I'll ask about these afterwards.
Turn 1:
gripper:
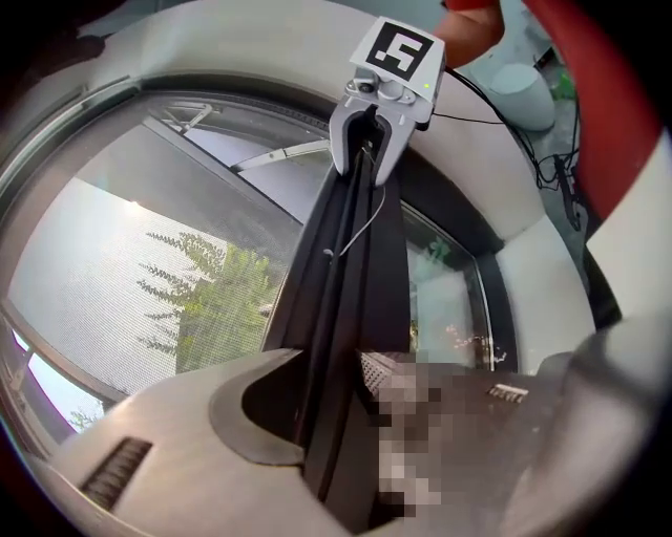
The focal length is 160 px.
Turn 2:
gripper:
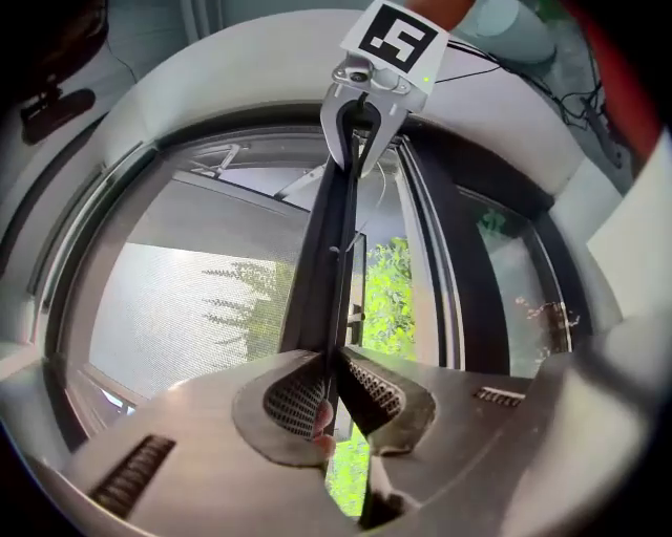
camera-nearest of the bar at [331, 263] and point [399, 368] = point [399, 368]
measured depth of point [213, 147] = 30.9 centimeters
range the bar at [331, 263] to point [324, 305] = 3.4 centimeters
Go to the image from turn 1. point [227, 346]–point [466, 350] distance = 89.1 centimeters
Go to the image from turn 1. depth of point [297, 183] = 46.0 centimeters
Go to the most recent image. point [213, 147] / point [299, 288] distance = 50.6 centimeters
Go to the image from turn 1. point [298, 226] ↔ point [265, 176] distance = 21.0 centimeters
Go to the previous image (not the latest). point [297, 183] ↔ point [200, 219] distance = 31.5 centimeters
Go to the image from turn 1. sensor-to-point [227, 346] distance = 34.3 centimeters
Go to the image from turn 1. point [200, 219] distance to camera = 36.6 centimeters
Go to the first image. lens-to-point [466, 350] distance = 52.9 centimeters
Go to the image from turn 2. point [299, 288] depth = 11.6 centimeters
